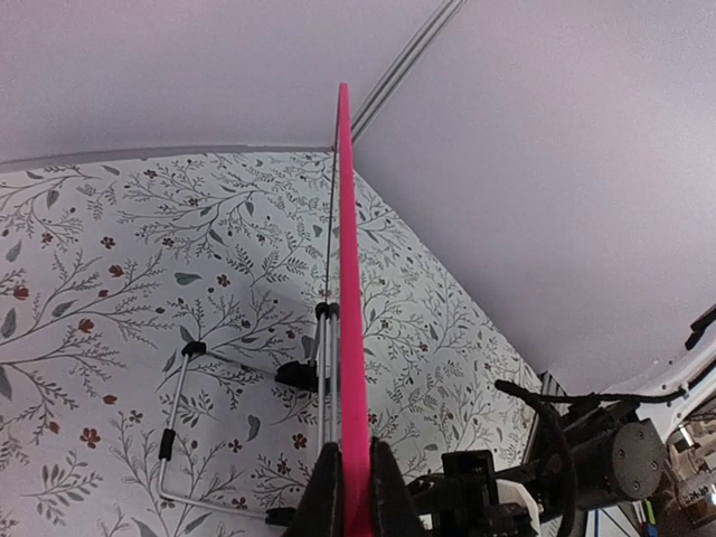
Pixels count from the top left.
Compute the depth of pixel (557, 212) in camera coordinates. Use cm. A rough figure will do. Digits only.
70
What distance separates pixel (158, 481) from the camera in cm? A rough figure will do. Digits only.
24
Report the depth value at pixel (144, 453). Use cm. A rough figure will do. Digits only.
25
What's the distance from my viewpoint to pixel (160, 437) in cm? A rough figure will do. Digits only.
27
I'd like the distance from the camera to pixel (44, 333). Use cm. A rough figure will do. Digits only.
25
how about pixel (529, 176), is it farther than 100 cm from the camera
True or false?
false
What distance separates pixel (31, 203) from the camera in cm? A rough figure will do. Digits only.
32
Could you tell me how far apart pixel (158, 481) and pixel (160, 437) really are in cm? A rough figure will do. Digits only.
4
